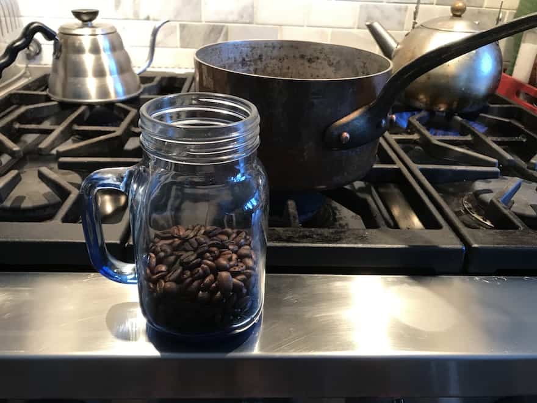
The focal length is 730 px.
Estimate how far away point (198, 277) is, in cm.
42.2
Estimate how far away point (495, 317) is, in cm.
47.1
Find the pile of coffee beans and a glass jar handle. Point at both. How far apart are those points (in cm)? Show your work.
Pile of coffee beans: pixel (200, 278), depth ~ 42.2 cm
Glass jar handle: pixel (96, 225), depth ~ 44.8 cm
Offset in the image plane ~ 7.2 cm
Depth offset = 44.8 - 42.2 = 2.6 cm
Total distance = sqrt(offset in the image plane**2 + depth offset**2) = sqrt(7.2**2 + 2.6**2) = 7.7 cm
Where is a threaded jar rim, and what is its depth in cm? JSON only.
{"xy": [199, 127], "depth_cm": 40.6}
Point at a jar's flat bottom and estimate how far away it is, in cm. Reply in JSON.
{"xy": [210, 334], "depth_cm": 43.6}
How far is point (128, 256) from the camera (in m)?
0.490
